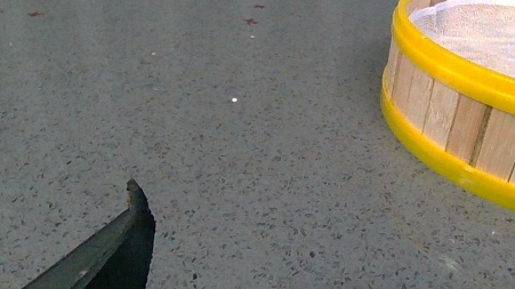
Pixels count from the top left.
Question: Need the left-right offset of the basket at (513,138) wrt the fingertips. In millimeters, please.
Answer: Right 95 mm.

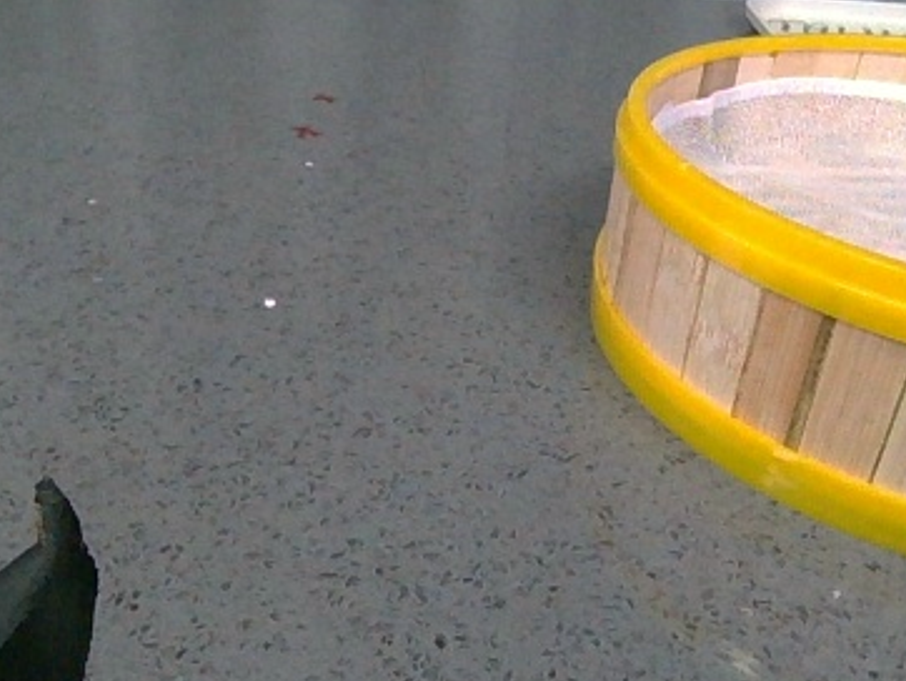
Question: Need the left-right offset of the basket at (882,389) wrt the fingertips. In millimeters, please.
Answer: Right 95 mm.

